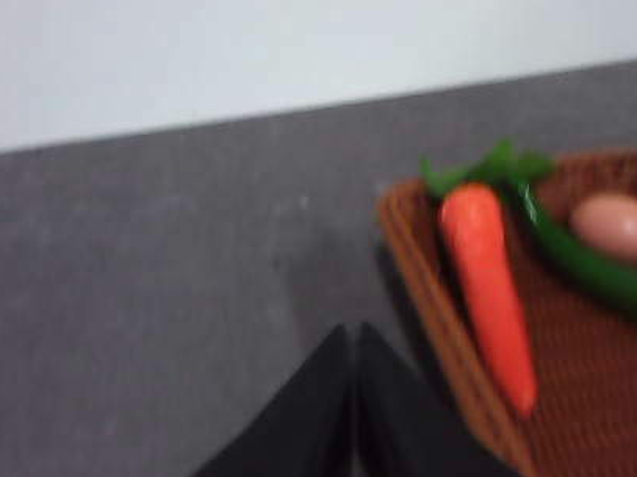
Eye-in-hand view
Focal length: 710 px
<question>Right or left? Which way must the carrot be moved for it to appear horizontally centred in the photo?
A: right
B: left</question>
<answer>B</answer>
<question>Which way across the photo must the carrot be dragged so that it reaches the egg? Select right or left.
A: left
B: right</question>
<answer>B</answer>
<question>The camera is staying still. Which way should the green pepper move so it's centred from side to side in the photo?
A: left
B: right</question>
<answer>A</answer>
<question>is the carrot more than 60 millimeters across
A: No
B: Yes</question>
<answer>A</answer>
